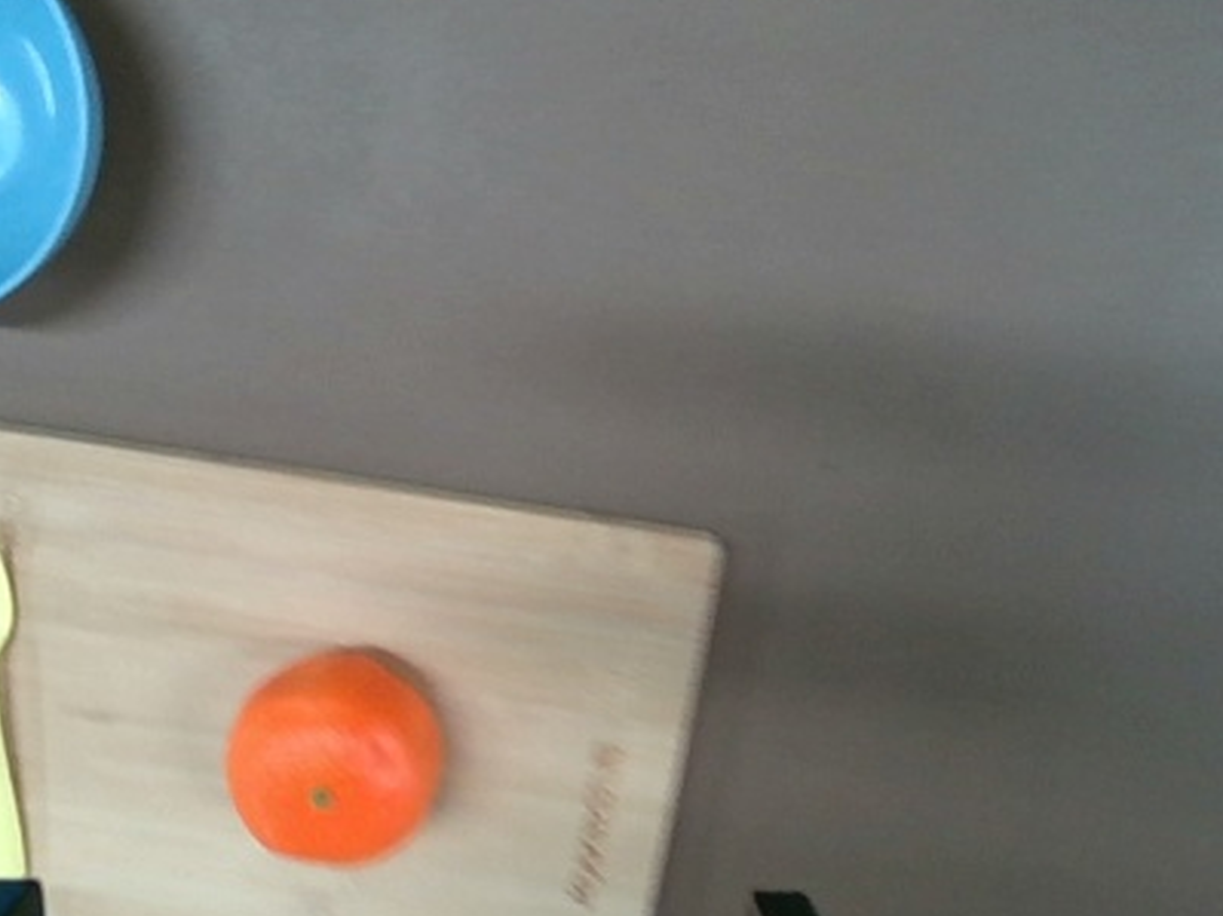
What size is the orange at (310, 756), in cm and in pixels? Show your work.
Real span ≈ 7.4 cm
Edges: (228, 756), (442, 756)
Apparent span = 442 - 228 = 214 px
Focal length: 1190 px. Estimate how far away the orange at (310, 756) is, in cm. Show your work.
Distance from the camera = focal length × real span / apparent span = 1190 × 7.4 / 214 = 41.1 cm
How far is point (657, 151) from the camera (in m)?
0.41
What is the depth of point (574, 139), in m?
0.41
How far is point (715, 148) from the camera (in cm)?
40.5
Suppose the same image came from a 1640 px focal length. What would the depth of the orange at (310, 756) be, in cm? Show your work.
Distance from the camera = focal length × real span / apparent span = 1640 × 7.4 / 214 = 56.7 cm
